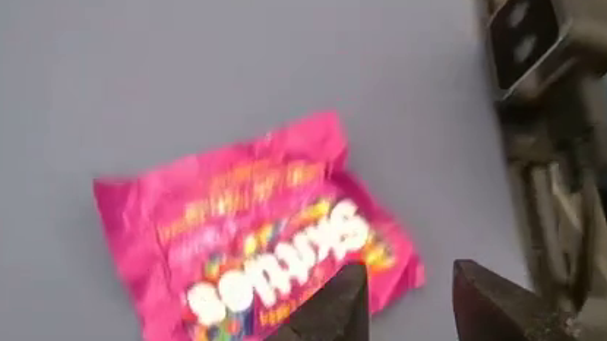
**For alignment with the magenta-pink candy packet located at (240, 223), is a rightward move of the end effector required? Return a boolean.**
false

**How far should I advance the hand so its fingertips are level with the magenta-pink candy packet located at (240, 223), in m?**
roughly 0.047 m

